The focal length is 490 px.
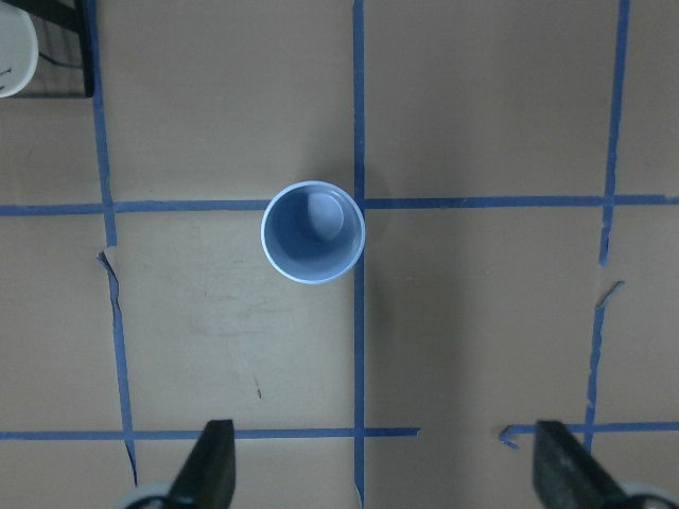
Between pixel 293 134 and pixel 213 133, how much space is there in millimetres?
74

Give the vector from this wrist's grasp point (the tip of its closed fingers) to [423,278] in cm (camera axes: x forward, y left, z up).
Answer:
(32.4, -6.8, 3.6)

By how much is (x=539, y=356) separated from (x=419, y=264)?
0.515 feet

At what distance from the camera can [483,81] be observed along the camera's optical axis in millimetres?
450

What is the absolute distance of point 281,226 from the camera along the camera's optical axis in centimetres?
43.5

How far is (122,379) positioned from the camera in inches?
19.68

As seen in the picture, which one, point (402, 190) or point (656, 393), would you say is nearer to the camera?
point (402, 190)

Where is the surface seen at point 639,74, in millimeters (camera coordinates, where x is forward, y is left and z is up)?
(451, -273, 167)

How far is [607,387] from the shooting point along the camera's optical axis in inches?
19.92

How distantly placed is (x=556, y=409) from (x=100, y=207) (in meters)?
0.499

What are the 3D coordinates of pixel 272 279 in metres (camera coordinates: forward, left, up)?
(0.483, 0.069, -0.023)

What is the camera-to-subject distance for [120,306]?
0.486m

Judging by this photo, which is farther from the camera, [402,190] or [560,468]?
[402,190]

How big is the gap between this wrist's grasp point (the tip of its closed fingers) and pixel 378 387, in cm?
35.3

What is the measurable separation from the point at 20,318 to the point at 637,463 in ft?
2.147

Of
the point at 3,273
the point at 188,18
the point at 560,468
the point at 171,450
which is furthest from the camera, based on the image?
the point at 171,450

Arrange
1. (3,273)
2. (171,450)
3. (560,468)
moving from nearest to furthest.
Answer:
(560,468) → (3,273) → (171,450)

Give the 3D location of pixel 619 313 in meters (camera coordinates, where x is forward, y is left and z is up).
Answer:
(0.492, -0.277, -0.057)

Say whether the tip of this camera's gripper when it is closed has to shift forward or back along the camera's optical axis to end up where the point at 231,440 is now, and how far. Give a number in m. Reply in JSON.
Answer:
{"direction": "back", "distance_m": 0.020}

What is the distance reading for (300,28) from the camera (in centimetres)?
44.1

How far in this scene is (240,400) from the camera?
0.505 meters

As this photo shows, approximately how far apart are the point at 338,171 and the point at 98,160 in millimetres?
225

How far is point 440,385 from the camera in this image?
504 mm

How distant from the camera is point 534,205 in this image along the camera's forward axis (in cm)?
47.1

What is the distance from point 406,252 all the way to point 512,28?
225mm

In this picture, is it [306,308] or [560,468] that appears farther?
[306,308]

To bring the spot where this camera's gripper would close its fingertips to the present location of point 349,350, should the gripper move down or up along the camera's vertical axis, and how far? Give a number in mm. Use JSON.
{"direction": "down", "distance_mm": 38}
